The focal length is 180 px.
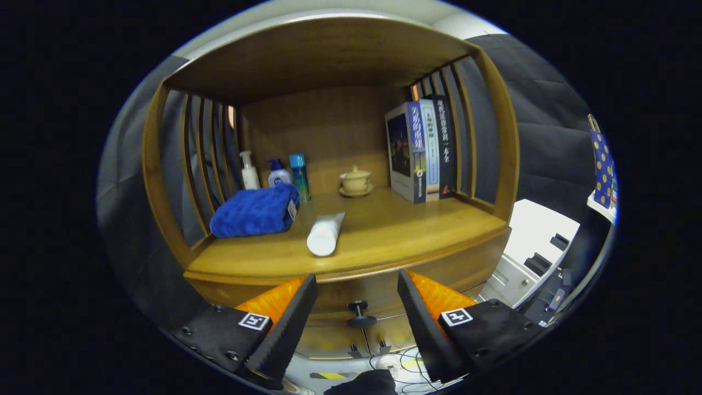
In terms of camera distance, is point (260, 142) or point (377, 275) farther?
point (260, 142)

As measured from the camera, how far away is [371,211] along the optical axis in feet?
1.274

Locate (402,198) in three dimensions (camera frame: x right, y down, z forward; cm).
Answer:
(11.9, -1.8, 44.2)

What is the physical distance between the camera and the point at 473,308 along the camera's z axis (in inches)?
2.51

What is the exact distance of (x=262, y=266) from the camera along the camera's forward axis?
0.224 m

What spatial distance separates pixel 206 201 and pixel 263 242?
0.186 metres

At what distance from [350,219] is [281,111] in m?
0.437

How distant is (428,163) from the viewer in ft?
1.190

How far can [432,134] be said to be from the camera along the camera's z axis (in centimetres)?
33.9

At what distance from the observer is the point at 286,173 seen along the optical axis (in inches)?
19.05

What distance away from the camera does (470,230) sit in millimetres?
252

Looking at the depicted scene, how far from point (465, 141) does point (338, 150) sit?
36.4 centimetres

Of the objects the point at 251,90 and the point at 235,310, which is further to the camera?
the point at 251,90

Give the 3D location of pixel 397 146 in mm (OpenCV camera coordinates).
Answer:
(107, -172, 434)

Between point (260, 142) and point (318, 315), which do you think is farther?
point (260, 142)

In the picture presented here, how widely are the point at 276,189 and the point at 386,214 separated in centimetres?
26.3

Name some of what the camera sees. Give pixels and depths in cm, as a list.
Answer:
- lidded tea cup [356, 181]: 46.4 cm
- folded blue towel [255, 211]: 31.1 cm
- white pump bottle [249, 171]: 45.9 cm
- teal bottle [299, 175]: 48.2 cm
- wooden drawer [350, 295]: 21.7 cm
- wooden countertop [384, 230]: 29.8 cm

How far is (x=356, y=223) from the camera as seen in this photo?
1.112 feet
